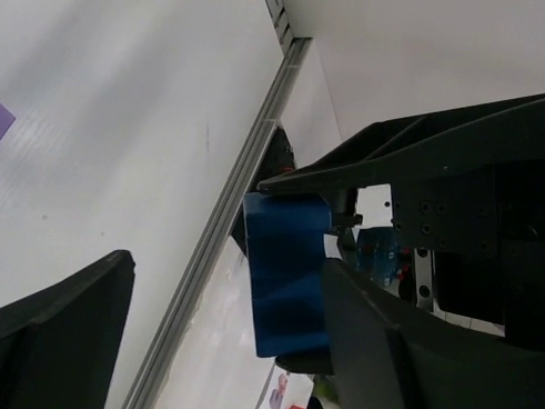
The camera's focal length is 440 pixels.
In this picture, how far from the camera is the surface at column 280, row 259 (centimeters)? 16.1
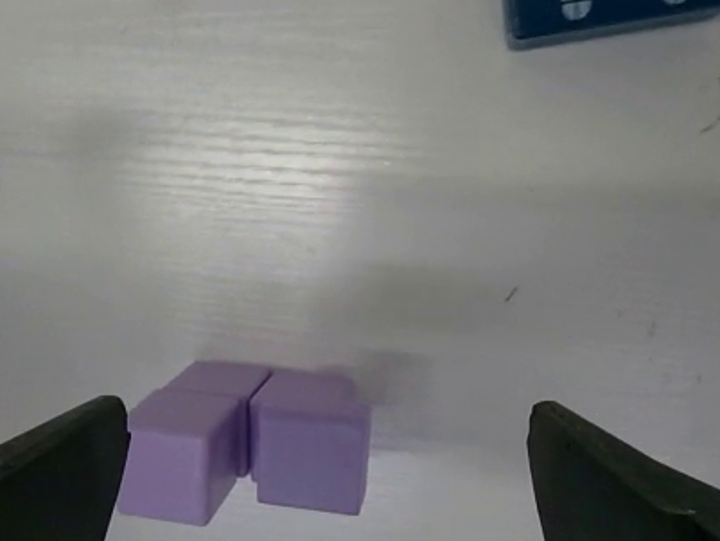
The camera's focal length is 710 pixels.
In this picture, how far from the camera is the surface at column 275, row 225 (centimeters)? 24.3
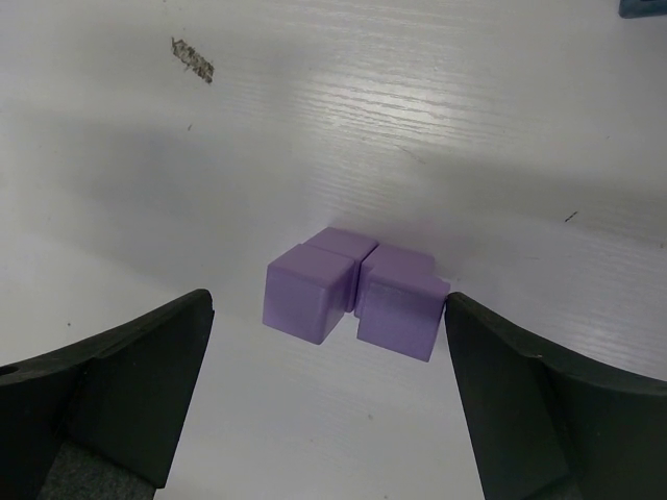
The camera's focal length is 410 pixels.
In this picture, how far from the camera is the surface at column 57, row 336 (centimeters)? 34.7
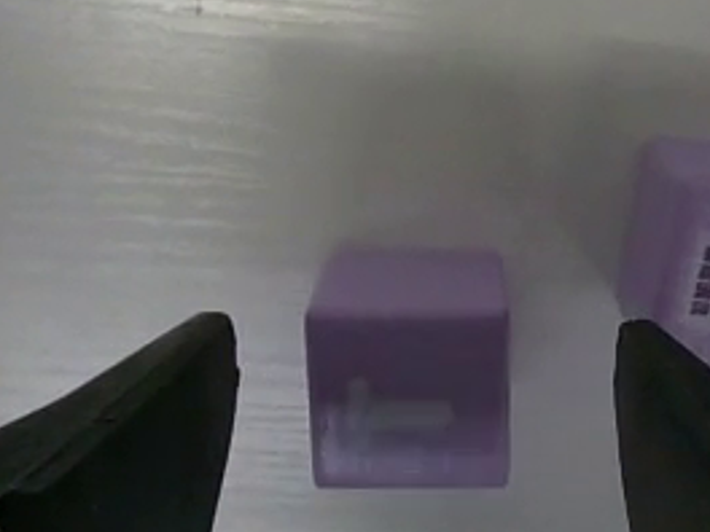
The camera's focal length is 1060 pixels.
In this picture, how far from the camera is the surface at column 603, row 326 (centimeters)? 18.1
